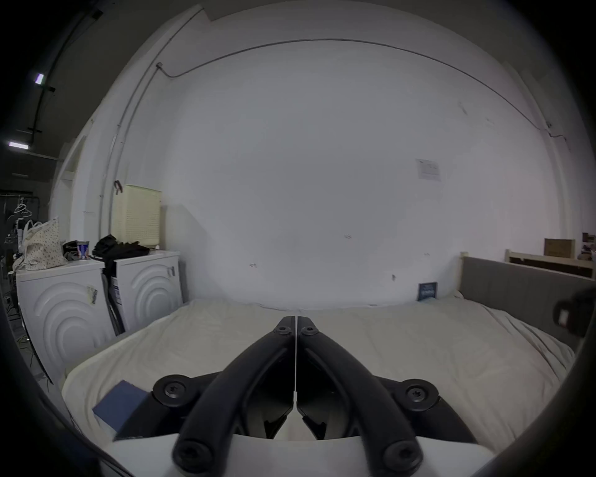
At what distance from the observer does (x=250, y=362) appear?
0.061 m

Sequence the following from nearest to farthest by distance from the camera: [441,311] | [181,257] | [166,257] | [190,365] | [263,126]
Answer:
[190,365]
[441,311]
[166,257]
[263,126]
[181,257]

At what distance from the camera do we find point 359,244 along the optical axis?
111.2 centimetres

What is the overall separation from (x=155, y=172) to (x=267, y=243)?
1.402 m

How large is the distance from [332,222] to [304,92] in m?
1.091

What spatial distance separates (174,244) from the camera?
1.277 metres

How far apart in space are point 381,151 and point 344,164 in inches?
12.03

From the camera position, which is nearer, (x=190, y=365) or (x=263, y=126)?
(x=190, y=365)

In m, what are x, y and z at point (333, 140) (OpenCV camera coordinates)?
(0.249, -0.700, 1.111)

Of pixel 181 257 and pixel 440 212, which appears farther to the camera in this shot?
pixel 181 257

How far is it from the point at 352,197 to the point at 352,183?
0.326 ft

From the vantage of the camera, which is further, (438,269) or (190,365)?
(438,269)

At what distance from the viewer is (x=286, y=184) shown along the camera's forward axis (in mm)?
1154

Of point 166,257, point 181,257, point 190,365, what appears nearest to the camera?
point 190,365

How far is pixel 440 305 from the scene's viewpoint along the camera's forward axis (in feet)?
2.856

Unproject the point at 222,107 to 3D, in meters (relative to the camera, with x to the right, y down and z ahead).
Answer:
(-0.667, -1.166, 1.187)

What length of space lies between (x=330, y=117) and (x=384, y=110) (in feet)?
1.552

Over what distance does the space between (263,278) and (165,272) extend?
0.705 meters

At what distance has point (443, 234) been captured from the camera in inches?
40.85

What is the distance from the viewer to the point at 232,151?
119.1 centimetres

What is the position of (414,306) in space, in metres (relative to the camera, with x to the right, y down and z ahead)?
(0.759, 0.437, 0.939)

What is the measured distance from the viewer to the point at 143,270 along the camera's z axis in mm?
785

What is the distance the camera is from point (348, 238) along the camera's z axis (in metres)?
1.119
